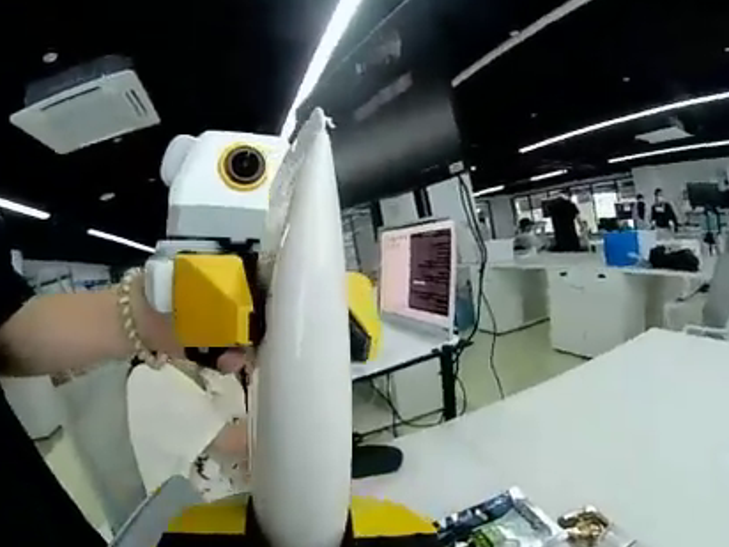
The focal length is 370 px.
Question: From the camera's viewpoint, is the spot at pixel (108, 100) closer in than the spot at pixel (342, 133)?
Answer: No.

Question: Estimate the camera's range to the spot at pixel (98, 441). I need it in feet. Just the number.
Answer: 2

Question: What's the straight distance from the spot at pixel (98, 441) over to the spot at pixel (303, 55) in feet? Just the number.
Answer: 10

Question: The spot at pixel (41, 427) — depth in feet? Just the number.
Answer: 8

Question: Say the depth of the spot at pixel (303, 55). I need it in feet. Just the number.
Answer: 9

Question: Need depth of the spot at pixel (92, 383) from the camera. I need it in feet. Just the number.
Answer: 2

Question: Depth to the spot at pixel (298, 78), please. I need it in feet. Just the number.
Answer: 10

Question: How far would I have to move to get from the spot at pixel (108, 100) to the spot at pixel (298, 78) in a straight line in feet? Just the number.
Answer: 5

